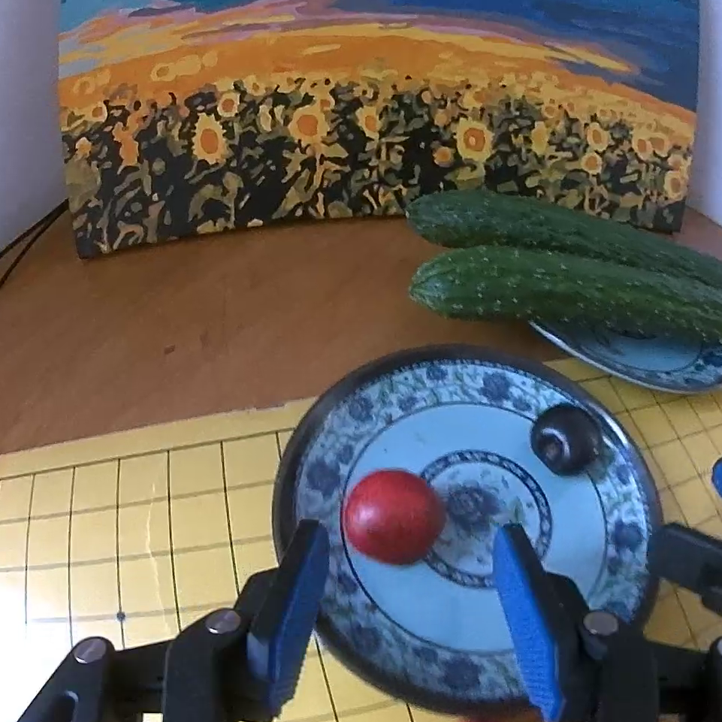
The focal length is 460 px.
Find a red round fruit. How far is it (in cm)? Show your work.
Position in the image: (394, 515)
Endpoints: (347, 492), (436, 540)
Span in pixels = sqrt((436 - 347)^2 + (540 - 492)^2) = 101 px
Real span: about 3.2 cm
Depth = focal length * real span / span in pixels = 460 * 3.2 / 101 = 14.6 cm
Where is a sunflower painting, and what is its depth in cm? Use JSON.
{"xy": [375, 76], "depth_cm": 23.1}
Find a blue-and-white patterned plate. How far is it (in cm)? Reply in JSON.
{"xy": [608, 564], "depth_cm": 15.9}
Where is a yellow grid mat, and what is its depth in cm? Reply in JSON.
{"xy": [74, 549], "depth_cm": 14.0}
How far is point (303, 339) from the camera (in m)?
0.221
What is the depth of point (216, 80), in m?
0.206
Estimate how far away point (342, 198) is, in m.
0.274
